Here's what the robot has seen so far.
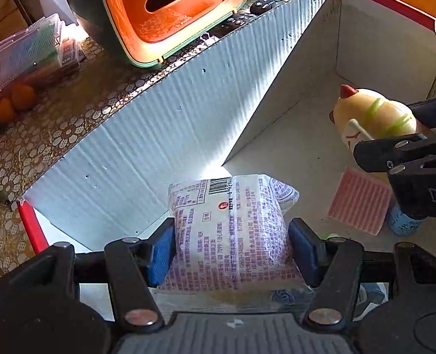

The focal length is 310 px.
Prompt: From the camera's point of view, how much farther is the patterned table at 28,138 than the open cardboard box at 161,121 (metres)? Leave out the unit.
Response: 0.148

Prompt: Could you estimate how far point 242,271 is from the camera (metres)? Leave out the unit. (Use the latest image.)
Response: 0.123

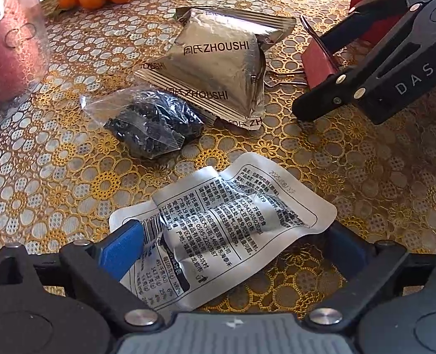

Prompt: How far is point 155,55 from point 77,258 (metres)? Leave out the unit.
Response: 0.218

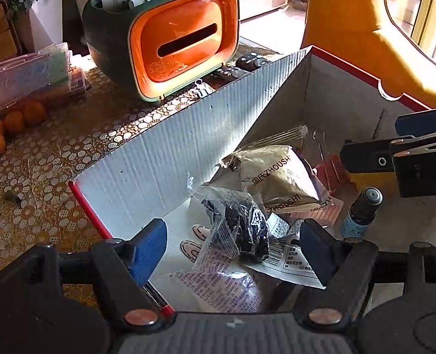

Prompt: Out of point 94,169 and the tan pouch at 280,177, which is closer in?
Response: point 94,169

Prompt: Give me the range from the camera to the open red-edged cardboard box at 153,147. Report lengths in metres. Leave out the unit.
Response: 0.248

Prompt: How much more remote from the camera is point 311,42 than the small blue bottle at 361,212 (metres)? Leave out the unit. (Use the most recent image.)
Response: 0.379

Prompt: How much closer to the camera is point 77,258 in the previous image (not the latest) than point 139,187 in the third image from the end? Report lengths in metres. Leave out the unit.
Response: 0.121

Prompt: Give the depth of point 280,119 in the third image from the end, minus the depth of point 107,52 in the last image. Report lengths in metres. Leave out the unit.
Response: -0.095

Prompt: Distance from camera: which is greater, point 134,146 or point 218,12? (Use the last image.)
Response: point 218,12

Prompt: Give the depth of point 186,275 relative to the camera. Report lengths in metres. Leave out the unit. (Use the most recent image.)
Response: 0.199

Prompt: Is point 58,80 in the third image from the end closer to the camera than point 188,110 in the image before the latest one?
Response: No.

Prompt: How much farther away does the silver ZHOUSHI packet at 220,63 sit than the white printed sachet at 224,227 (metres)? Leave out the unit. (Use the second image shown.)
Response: 0.056

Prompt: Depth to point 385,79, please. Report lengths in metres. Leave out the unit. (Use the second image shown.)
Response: 0.123

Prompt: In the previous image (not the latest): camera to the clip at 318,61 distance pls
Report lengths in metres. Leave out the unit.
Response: 0.210

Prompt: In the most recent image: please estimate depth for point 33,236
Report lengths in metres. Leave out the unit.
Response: 0.300

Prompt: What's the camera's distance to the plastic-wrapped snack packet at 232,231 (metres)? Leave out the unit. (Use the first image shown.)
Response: 0.130

